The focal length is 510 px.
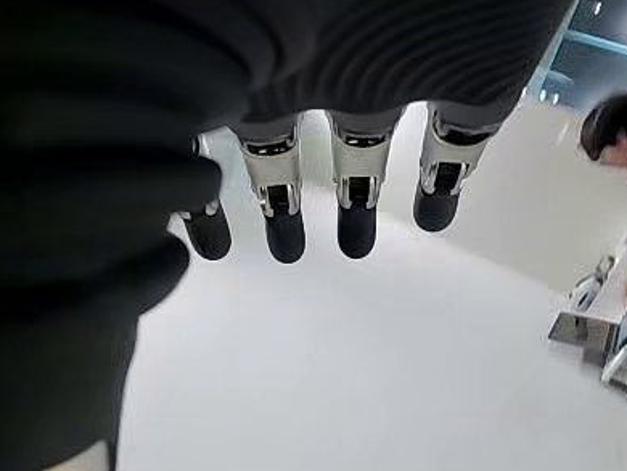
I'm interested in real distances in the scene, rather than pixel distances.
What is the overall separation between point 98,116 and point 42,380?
0.028 metres

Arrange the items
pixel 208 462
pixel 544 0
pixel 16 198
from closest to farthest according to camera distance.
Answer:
pixel 16 198 < pixel 544 0 < pixel 208 462

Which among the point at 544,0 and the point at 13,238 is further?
the point at 544,0

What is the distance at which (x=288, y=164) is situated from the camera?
154 millimetres

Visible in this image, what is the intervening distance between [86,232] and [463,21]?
0.056m

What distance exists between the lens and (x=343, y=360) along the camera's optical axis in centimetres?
112.1

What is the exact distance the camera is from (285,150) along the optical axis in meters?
0.146

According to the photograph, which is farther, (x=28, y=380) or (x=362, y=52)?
(x=362, y=52)

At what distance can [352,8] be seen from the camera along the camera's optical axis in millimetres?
68

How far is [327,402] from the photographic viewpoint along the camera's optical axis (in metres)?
1.010

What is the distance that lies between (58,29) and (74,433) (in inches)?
1.71

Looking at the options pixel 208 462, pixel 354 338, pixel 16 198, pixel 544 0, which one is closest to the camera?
pixel 16 198

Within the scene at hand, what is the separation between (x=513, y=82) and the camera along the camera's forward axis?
89mm

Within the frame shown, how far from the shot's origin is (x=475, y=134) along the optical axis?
0.125 m

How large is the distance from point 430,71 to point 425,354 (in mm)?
1194

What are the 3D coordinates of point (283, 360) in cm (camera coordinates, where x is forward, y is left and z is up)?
(108.0, 6.6, -27.4)

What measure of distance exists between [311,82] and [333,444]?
94.6 centimetres

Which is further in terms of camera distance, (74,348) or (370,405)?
(370,405)

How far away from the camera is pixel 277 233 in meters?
0.199

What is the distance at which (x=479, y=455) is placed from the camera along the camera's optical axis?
97.9cm

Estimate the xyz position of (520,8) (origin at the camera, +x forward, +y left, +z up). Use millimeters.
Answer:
(72, -27, 29)

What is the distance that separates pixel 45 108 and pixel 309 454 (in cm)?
94.7

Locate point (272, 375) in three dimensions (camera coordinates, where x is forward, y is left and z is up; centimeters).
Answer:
(104.0, 8.7, -29.6)
